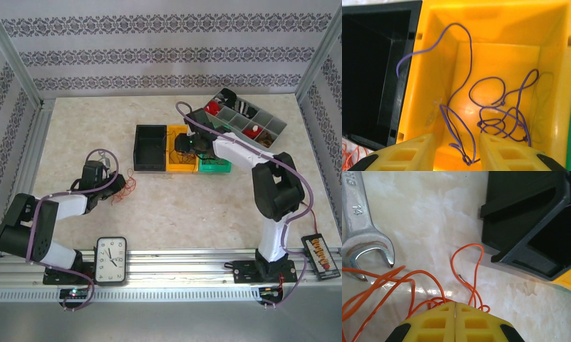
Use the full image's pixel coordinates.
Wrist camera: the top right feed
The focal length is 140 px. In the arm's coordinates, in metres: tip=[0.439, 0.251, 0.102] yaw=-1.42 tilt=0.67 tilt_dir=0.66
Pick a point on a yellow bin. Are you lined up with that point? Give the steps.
Yellow bin: pixel (492, 21)
Spot straight below the gripper: (482, 123)
Gap right in the image: about 0.024 m
Gap up in the image: about 0.096 m
Image right, in the arm's axes = (cos(yaw), sin(yaw)) = (cos(-1.42), sin(-1.42)) = (0.150, -0.989)
Image up, in the arm's axes = (-sin(yaw), cos(yaw)) = (0.989, 0.150)
Move = gap right * image right + gap up * image up = 0.024 * (0.150, -0.989) + 0.096 * (0.989, 0.150) = (0.099, -0.009) m
New position = tip + move = (0.439, 0.251) + (0.099, -0.009) = (0.538, 0.242) m
Length of the move = sqrt(0.099^2 + (-0.009)^2) = 0.099 m
Lined up (within 0.02 m)? 0.099 >= 0.02, so no
